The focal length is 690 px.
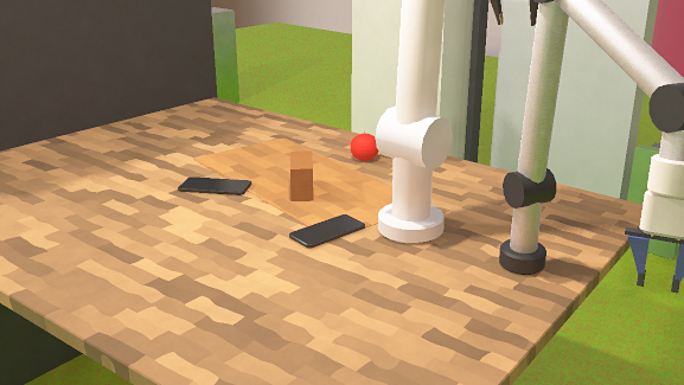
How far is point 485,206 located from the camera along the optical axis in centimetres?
147.2

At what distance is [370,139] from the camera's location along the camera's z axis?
1.704 meters

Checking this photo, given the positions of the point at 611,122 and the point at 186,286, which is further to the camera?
the point at 611,122

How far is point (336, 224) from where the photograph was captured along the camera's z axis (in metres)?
1.377

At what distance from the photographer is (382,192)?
1.546 metres

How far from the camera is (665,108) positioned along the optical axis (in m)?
0.860

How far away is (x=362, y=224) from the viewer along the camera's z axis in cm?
137.5

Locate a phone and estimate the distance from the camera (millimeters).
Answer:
[326,231], 1348 millimeters

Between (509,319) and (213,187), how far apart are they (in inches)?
29.64

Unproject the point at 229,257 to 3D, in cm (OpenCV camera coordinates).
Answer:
(-20.0, 11.6, 127.6)

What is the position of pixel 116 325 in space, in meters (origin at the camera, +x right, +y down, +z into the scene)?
(-0.333, 0.197, 1.085)

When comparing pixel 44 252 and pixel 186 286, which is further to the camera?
pixel 44 252

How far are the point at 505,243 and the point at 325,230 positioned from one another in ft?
1.139

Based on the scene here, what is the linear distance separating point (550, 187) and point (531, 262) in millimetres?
136

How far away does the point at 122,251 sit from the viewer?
1.303m

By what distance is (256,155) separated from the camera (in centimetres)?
177.0

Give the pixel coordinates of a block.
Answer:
(301, 177)

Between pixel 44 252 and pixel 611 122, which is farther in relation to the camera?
pixel 611 122

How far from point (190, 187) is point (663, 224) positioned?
39.62 inches
